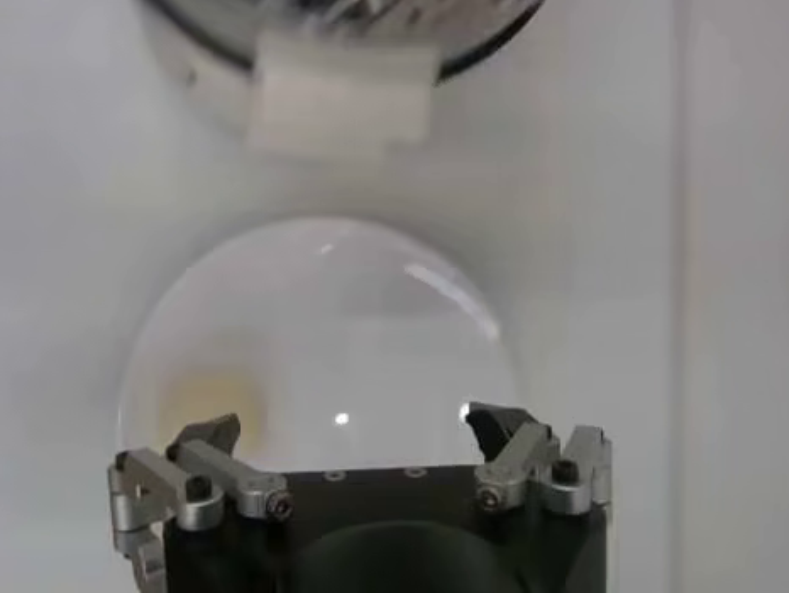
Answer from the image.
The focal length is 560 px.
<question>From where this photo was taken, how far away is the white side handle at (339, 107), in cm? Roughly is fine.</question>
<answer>28 centimeters.</answer>
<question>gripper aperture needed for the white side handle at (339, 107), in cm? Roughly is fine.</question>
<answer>My estimate is 5 centimeters.</answer>
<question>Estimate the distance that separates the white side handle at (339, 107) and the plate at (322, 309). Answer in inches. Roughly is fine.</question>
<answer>Around 8 inches.</answer>
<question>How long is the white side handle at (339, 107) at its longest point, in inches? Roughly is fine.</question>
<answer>4 inches, roughly.</answer>
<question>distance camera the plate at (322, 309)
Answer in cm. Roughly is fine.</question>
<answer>Somewhere near 46 centimeters.</answer>
